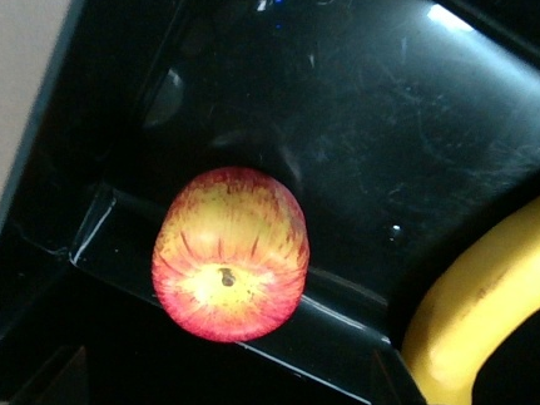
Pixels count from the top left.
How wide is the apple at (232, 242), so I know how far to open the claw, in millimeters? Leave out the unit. 64
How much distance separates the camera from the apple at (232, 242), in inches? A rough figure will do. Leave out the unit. 8
